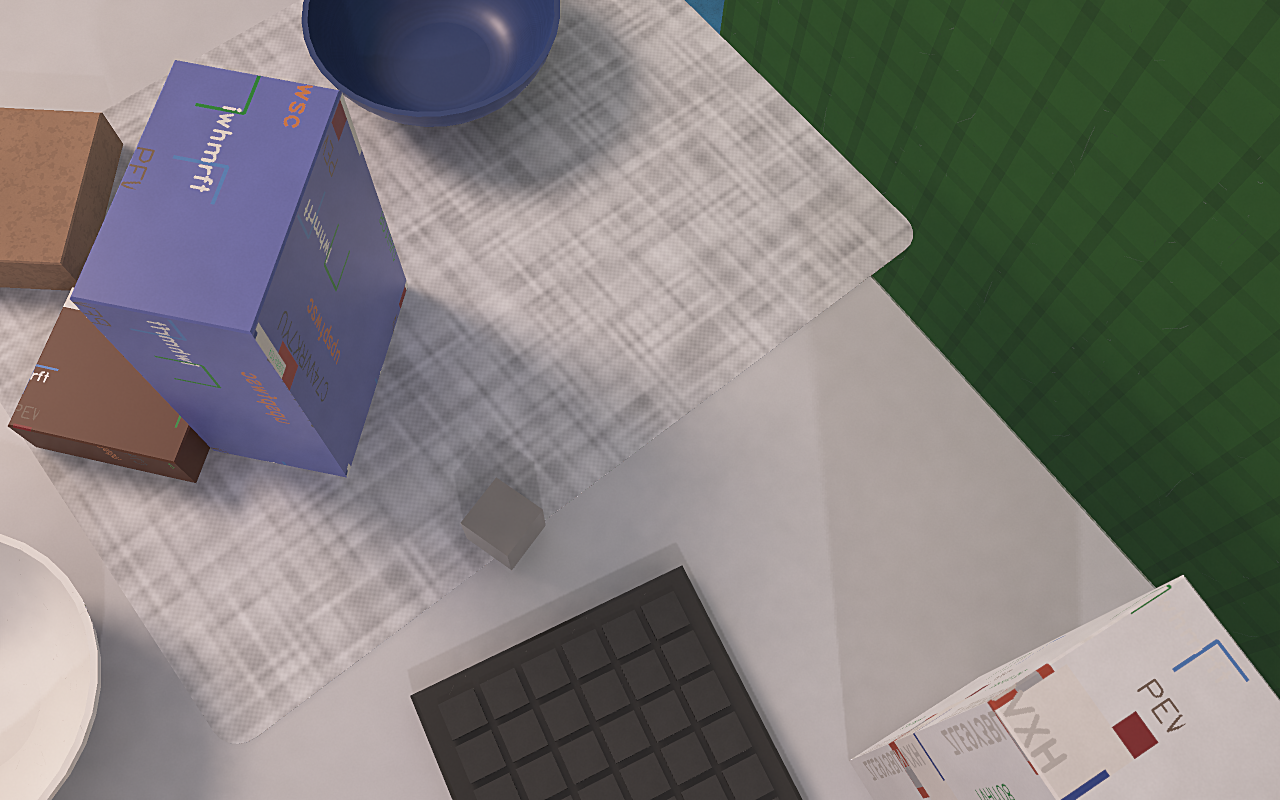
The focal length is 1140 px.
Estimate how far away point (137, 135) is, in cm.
59.9
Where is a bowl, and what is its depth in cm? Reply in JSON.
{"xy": [430, 54], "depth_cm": 61.9}
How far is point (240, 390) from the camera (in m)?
0.44
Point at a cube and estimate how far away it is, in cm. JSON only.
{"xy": [503, 523], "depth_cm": 49.8}
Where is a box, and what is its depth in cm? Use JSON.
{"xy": [250, 267], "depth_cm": 39.6}
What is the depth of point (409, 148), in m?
0.60
